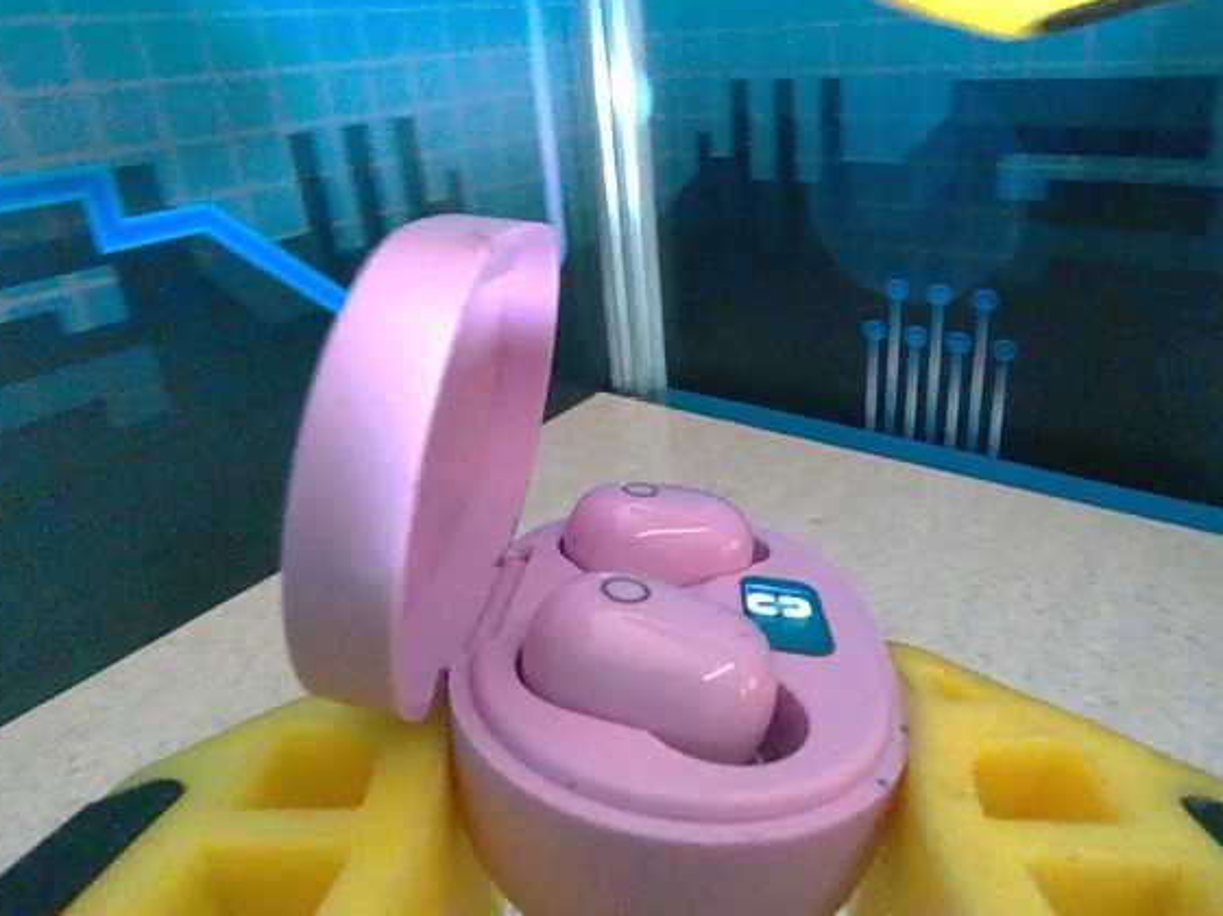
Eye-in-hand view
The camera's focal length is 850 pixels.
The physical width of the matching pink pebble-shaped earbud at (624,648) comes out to 1.2 cm.
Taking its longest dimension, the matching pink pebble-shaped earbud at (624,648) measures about 2.0 cm.
